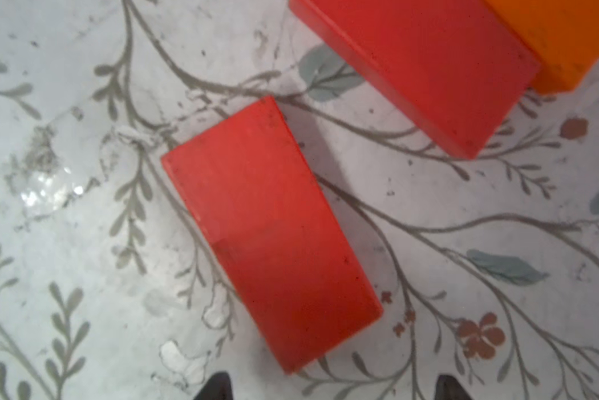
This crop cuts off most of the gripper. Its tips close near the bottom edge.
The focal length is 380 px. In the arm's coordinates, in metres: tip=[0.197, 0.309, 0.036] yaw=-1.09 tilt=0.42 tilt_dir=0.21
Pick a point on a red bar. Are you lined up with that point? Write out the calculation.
Red bar: at (412, 22)
Spot straight below the gripper: (327, 356)
Offset right in the picture ≈ 0.018 m
Offset up in the picture ≈ 0.086 m
Picture right, in the arm's axes = (cos(yaw), sin(yaw)) = (cos(-1.09), sin(-1.09)) = (0.462, -0.887)
Picture up, in the arm's axes = (-sin(yaw), cos(yaw)) = (0.887, 0.462)
Move = offset right * picture right + offset up * picture up = 0.018 * (0.462, -0.887) + 0.086 * (0.887, 0.462) = (0.085, 0.024) m
New position = tip + move = (0.197, 0.309) + (0.085, 0.024) = (0.282, 0.333) m
Distance to move = sqrt(0.085^2 + 0.024^2) = 0.088 m
Lined up (within 0.02 m)? 0.088 >= 0.02, so no
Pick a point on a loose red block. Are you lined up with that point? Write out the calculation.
Loose red block: at (270, 231)
Spot straight below the gripper: (327, 356)
Offset right in the picture ≈ -0.016 m
Offset up in the picture ≈ 0.039 m
Picture right, in the arm's axes = (cos(yaw), sin(yaw)) = (cos(-1.09), sin(-1.09)) = (0.462, -0.887)
Picture up, in the arm's axes = (-sin(yaw), cos(yaw)) = (0.887, 0.462)
Move = offset right * picture right + offset up * picture up = -0.016 * (0.462, -0.887) + 0.039 * (0.887, 0.462) = (0.027, 0.032) m
New position = tip + move = (0.197, 0.309) + (0.027, 0.032) = (0.224, 0.341) m
Distance to move = sqrt(0.027^2 + 0.032^2) = 0.042 m
Lined up (within 0.02 m)? 0.042 >= 0.02, so no
